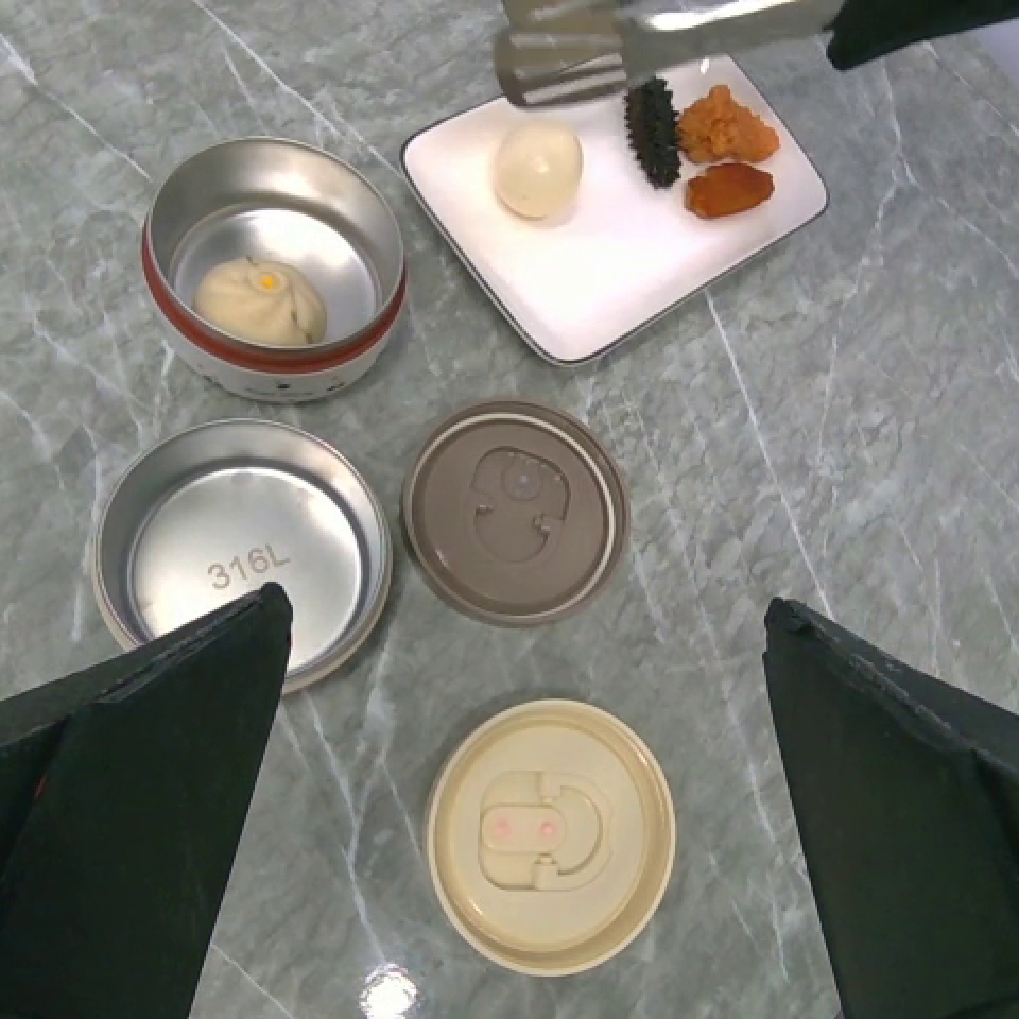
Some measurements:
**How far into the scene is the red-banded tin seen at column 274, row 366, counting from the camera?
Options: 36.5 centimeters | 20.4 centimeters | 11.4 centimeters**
36.5 centimeters

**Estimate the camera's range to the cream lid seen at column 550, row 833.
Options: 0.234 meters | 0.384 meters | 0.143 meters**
0.384 meters

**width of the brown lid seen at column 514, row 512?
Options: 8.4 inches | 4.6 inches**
4.6 inches

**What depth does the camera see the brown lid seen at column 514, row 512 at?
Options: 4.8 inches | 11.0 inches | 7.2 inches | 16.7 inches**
16.7 inches

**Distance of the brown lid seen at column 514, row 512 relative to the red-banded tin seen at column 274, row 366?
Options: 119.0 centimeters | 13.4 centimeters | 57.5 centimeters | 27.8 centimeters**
13.4 centimeters

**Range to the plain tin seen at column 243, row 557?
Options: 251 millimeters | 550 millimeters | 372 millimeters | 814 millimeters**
372 millimeters

